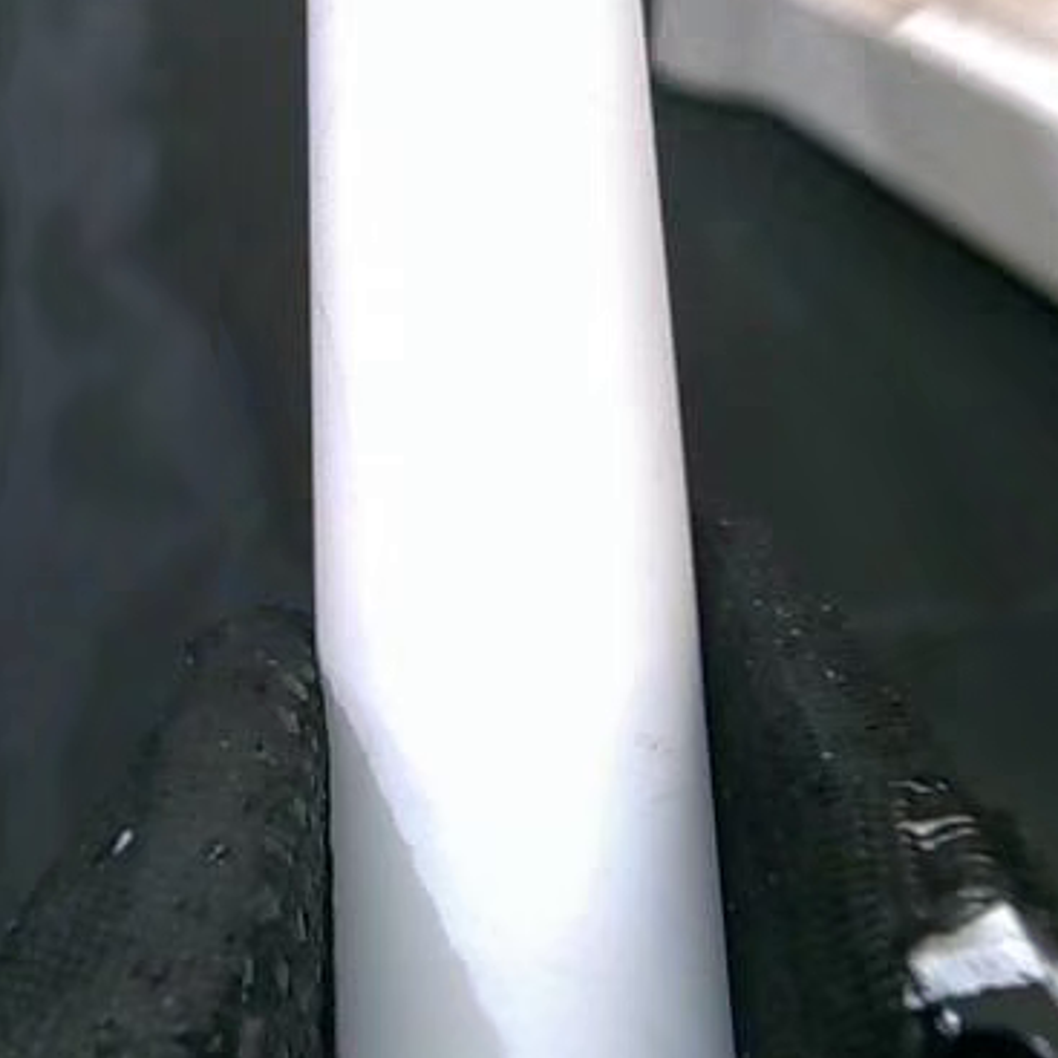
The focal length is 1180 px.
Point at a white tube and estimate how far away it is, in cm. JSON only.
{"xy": [534, 1007], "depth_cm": 7.1}
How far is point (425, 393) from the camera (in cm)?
8.3
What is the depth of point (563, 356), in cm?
8.3
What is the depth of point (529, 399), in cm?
8.2
